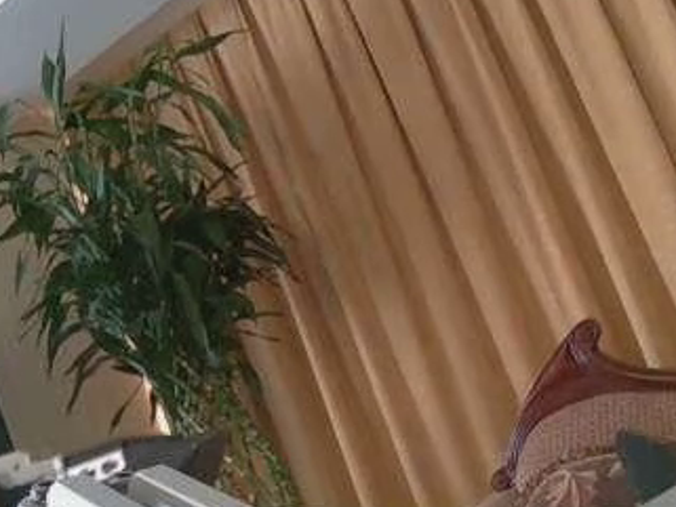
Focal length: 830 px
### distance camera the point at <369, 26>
The point at <369, 26> sits about 8.4 ft away.

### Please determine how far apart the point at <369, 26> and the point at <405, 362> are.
Roughly 3.5 ft.

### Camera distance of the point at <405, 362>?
It's roughly 8.5 ft from the lens.

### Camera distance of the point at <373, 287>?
Close to 8.6 ft.

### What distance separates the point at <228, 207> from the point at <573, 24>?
Around 3.5 ft, point to point.

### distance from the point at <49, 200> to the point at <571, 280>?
Around 4.7 ft.

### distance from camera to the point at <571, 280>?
Roughly 7.5 ft.

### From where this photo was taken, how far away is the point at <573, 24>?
Its depth is about 7.3 ft.

